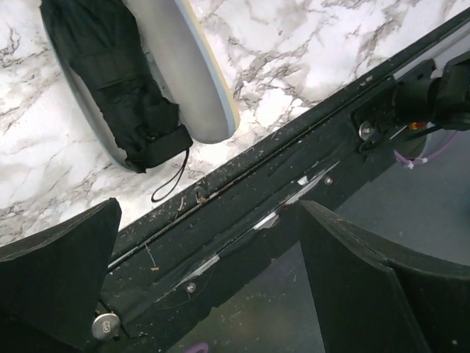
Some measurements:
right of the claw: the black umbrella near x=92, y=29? no
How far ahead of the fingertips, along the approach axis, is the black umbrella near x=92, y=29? 17 cm or so.
